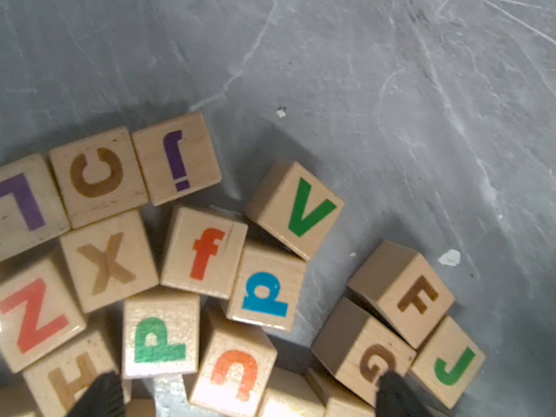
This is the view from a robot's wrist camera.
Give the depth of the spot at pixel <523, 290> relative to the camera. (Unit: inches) Roughly 10.5 in.
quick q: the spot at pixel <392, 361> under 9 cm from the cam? No.
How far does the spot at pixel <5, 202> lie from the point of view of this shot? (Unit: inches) Roughly 6.1 in.
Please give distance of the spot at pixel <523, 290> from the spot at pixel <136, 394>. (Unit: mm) Roughly 212 mm.
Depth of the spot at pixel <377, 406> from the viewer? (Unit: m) Roughly 0.099 m.
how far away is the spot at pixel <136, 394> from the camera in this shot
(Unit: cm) Roughly 20.6 cm.
